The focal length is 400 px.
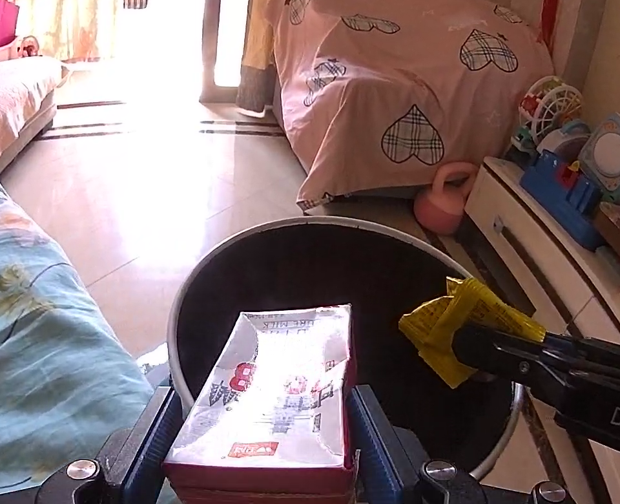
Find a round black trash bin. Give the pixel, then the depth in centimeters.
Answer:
(214,270), 23.9 centimeters

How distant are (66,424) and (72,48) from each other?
365.3 centimetres

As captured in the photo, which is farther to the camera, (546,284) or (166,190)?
(166,190)

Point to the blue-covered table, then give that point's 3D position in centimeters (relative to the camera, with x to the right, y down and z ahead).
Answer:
(20, 335), at (-16.7, 4.5, 18.3)

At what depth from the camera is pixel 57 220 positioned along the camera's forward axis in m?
1.076

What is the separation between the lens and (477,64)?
1.055m

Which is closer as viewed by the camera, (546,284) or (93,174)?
(546,284)

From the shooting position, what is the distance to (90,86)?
7.210 feet

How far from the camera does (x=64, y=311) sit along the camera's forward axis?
0.204m

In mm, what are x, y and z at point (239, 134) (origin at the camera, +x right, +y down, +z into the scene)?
(-318, -557, 1807)

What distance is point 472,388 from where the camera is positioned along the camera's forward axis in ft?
0.766

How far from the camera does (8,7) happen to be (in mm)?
2042

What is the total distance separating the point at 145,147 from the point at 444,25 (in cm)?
128.2

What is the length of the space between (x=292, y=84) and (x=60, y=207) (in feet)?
3.102

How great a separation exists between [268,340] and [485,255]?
1188 millimetres

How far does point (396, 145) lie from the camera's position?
45.38 inches

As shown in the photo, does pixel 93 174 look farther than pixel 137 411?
Yes

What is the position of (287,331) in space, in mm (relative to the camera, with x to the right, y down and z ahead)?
(-8, 29, 141)

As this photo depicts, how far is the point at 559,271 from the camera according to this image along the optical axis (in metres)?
0.849

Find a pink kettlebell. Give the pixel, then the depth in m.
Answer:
(446, 198), 1.254 m

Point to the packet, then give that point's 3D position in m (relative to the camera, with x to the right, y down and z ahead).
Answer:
(446, 321), at (0.065, 0.031, 0.178)
